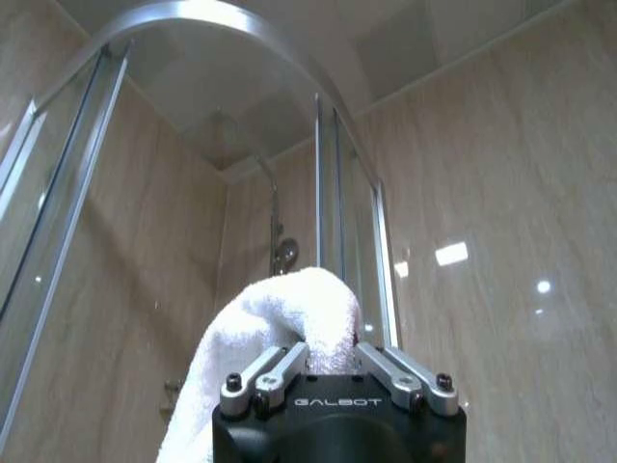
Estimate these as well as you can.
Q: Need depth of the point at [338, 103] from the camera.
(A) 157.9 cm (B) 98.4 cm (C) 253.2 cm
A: B
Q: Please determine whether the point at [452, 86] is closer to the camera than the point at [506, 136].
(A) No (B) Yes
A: A
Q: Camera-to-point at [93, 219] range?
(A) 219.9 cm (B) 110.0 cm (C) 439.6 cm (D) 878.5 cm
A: B
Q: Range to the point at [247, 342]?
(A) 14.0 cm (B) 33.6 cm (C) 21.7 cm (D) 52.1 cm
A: C
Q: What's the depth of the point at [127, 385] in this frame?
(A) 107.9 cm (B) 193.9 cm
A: A
